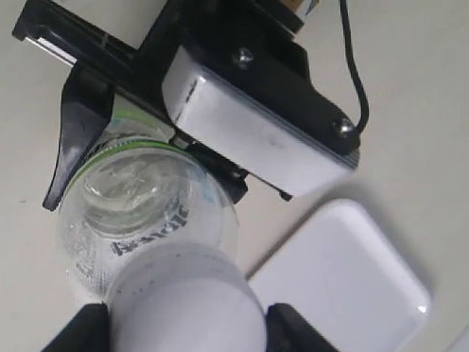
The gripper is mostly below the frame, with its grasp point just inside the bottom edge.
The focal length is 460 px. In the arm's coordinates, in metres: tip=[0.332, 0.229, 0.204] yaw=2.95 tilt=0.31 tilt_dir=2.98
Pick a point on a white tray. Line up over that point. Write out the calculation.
White tray: pixel (338, 270)
Spot straight below the gripper: (85, 153)
Gap right in the picture ~ 0.210 m
Gap up in the picture ~ -0.112 m
Picture right, in the arm's axes = (cos(yaw), sin(yaw)) = (cos(2.95), sin(2.95)) = (-0.982, 0.190)
Picture up, in the arm's axes = (-sin(yaw), cos(yaw)) = (-0.190, -0.982)
Move = gap right * picture right + gap up * picture up = 0.210 * (-0.982, 0.190) + (-0.112) * (-0.190, -0.982) = (-0.185, 0.150) m
Target = tip + move = (0.332, 0.229) + (-0.185, 0.150) = (0.147, 0.379) m
Distance to move = sqrt((-0.185)**2 + 0.150**2) = 0.238 m
Lined up before the move (within 0.02 m)? 0.238 >= 0.02, so no
